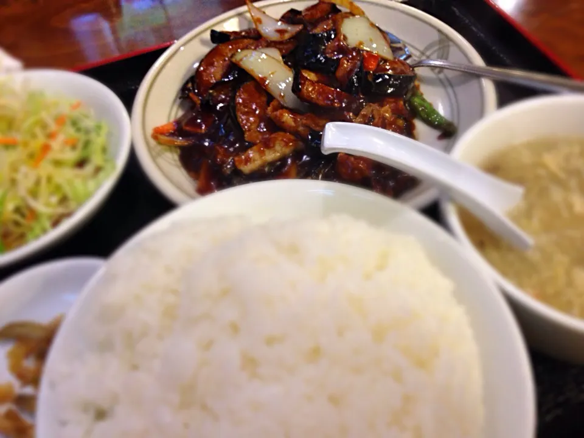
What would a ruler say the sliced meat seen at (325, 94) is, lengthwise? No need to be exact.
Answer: 2 inches
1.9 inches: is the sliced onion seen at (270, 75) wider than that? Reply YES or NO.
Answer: NO
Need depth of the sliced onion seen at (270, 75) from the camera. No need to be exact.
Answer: 15 inches
